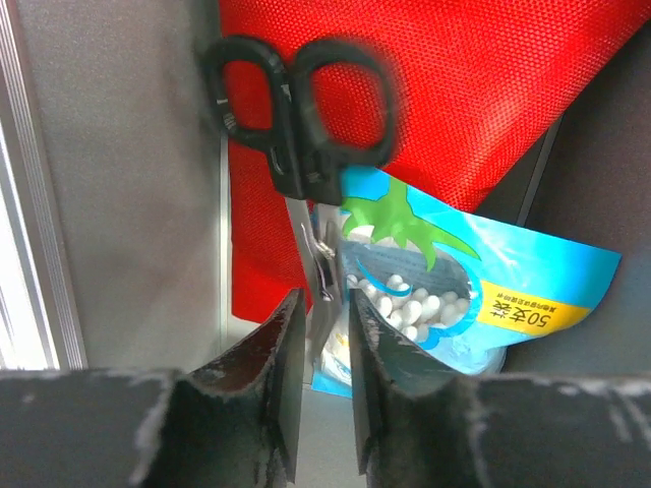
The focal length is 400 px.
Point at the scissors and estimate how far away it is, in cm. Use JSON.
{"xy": [306, 160], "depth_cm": 12.4}
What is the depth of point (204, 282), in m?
0.199
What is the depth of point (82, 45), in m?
0.095
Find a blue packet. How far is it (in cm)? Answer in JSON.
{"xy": [507, 284], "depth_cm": 11.0}
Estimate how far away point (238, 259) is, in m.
0.193
